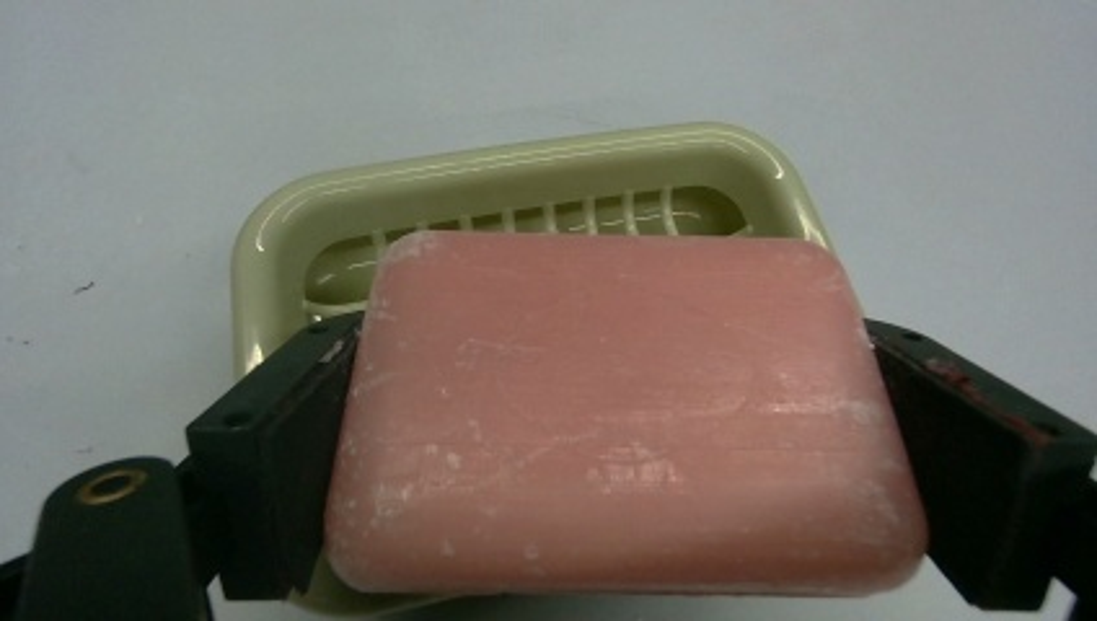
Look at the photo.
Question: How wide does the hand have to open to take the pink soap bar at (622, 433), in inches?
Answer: About 1.9in.

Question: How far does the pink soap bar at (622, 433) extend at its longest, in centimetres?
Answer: About 7.1cm.

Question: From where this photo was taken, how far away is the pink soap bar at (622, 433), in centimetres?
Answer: About 7.0cm.

